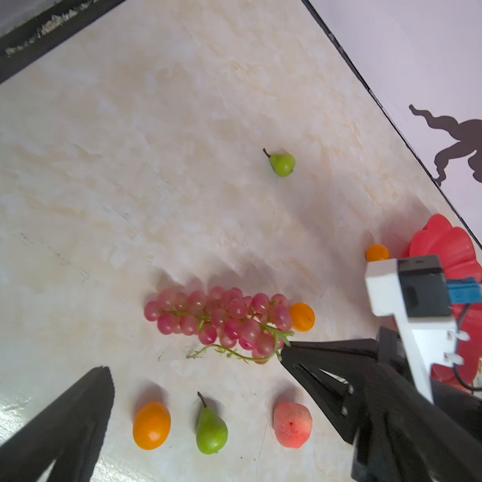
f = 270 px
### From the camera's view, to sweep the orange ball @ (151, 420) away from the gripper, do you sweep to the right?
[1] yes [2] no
[2]

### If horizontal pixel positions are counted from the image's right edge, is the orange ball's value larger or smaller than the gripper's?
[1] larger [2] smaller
[1]

